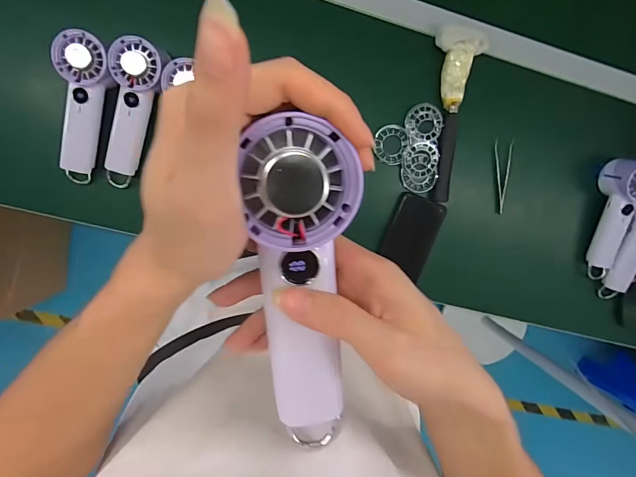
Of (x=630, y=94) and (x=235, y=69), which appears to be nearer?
(x=235, y=69)

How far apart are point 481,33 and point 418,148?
179mm

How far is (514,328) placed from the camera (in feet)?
4.818

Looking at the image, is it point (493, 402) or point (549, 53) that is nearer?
point (493, 402)

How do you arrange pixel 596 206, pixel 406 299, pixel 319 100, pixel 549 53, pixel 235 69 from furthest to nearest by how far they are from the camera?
pixel 596 206
pixel 549 53
pixel 406 299
pixel 319 100
pixel 235 69

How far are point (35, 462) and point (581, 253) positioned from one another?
2.530 feet

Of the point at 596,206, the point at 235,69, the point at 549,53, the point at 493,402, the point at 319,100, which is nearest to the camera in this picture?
the point at 235,69

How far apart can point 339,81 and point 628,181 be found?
1.656 feet

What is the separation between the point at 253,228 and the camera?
0.178m

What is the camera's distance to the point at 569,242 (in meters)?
0.667

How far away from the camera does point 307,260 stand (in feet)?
0.656

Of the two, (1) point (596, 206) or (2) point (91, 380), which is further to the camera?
(1) point (596, 206)

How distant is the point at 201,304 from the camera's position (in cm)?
39.1

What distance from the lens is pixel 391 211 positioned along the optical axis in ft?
1.965

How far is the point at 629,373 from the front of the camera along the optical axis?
1486 millimetres

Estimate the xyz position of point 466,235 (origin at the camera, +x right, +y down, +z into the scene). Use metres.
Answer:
(0.246, -0.006, 0.634)

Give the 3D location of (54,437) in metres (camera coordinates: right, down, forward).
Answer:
(-0.155, 0.116, 0.231)

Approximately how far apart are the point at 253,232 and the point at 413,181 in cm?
46.2

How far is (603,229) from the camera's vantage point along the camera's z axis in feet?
2.104

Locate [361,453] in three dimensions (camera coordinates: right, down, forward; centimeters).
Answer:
(2.5, 12.5, 22.7)

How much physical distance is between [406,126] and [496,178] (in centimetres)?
17.2

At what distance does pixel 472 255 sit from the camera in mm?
643

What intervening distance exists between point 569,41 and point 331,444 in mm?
925
